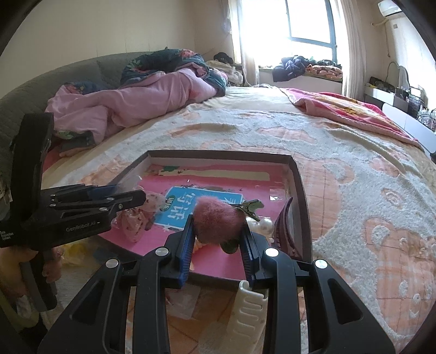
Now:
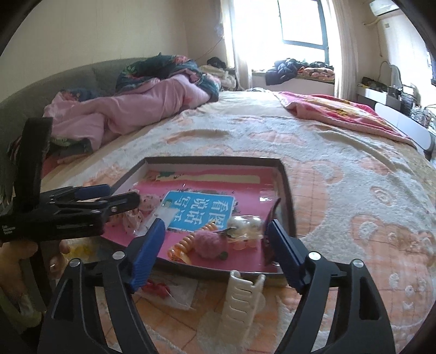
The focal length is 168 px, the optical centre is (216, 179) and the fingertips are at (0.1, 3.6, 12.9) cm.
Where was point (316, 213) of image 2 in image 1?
[328, 214]
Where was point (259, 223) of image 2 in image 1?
[270, 225]
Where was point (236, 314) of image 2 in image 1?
[243, 328]
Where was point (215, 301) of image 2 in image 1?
[219, 311]
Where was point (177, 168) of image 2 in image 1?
[181, 162]
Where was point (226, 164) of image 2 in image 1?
[234, 159]
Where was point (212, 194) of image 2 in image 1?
[218, 191]
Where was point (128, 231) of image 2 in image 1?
[126, 234]
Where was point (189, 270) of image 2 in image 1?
[193, 277]
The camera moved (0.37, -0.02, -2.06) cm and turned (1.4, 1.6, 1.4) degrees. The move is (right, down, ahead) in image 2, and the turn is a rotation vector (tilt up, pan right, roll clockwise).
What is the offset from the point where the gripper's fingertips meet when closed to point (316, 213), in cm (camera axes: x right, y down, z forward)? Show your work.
Same point in image 1: (328, 214)
Lens distortion: too large to triangulate
Estimated depth ≈ 22.5 cm
Right of the camera ≈ 15.7 cm
Down from the camera ≈ 5.3 cm
Offset = (right, down, depth) - fingertips = (15.7, 5.3, 22.5) - (0.1, 3.6, 12.9) = (15.6, 1.7, 9.6) cm
Would closing now pinch that exact spot? no
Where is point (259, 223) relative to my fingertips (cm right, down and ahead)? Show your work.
Same point in image 1: (270, 225)
Lens distortion: small
Without the rotation = (270, 225) rotated by (-1.4, -1.6, -1.4) degrees = (266, 228)
Parallax in x = 266 - 259 = 7 px, too small to triangulate
Estimated depth ≈ 18.2 cm
Right of the camera ≈ 5.0 cm
Down from the camera ≈ 5.1 cm
Offset = (right, down, depth) - fingertips = (5.0, 5.1, 18.2) - (0.1, 3.6, 12.9) = (4.9, 1.5, 5.3) cm
Would closing now pinch that exact spot? no
